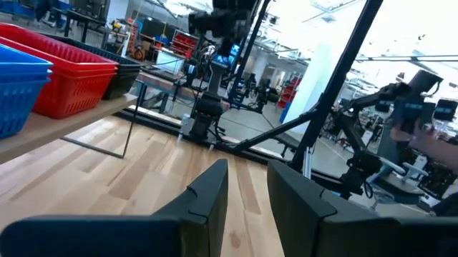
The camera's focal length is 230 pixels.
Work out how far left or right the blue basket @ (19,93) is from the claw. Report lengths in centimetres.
19 cm left
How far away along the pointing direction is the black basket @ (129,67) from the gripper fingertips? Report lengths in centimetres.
32 cm
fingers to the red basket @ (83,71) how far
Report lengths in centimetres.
24 cm
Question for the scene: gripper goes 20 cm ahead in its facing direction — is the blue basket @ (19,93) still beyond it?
No
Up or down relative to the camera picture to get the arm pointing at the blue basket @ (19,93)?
Up
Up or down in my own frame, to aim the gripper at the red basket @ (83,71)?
Up
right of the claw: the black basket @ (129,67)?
No
